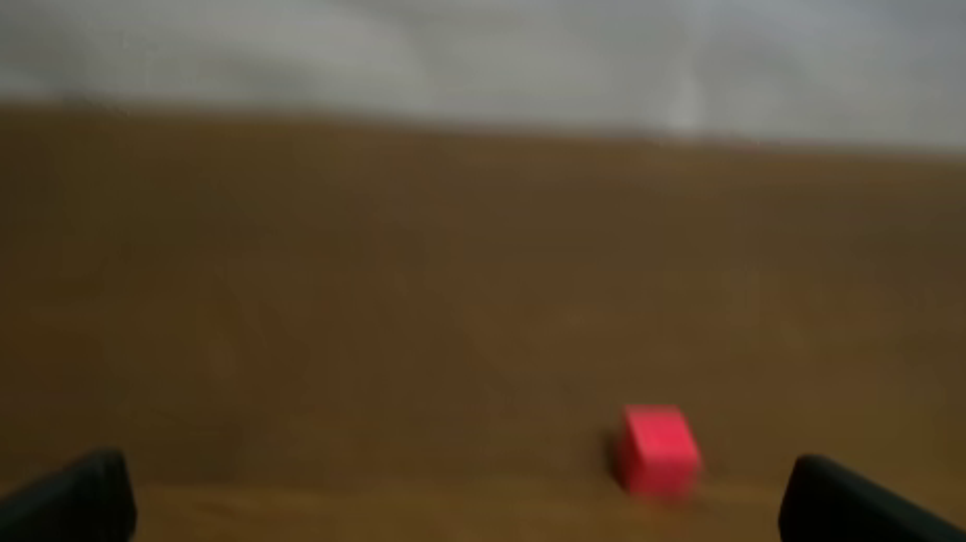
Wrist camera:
What lateral offset do the fingertips have to make up to be aligned with the pink cube at <660, 453>? No need to be exact.
Right: 9 cm
Project the fingertip-to-pink cube at <660, 453> vector onto the approach axis: how long is it? No need to be exact.
15 cm
